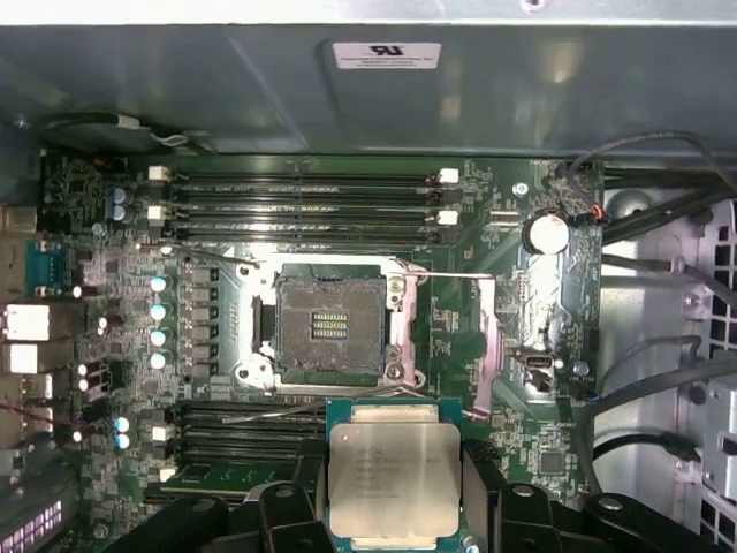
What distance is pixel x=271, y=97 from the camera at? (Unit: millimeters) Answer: 170mm
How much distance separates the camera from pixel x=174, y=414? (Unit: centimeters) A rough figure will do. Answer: 24cm
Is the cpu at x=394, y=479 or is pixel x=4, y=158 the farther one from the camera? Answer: pixel x=4, y=158
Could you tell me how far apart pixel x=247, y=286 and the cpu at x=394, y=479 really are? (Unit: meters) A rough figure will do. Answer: 0.14m
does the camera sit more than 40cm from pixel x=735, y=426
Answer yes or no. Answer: no
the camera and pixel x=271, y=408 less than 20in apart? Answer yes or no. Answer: yes
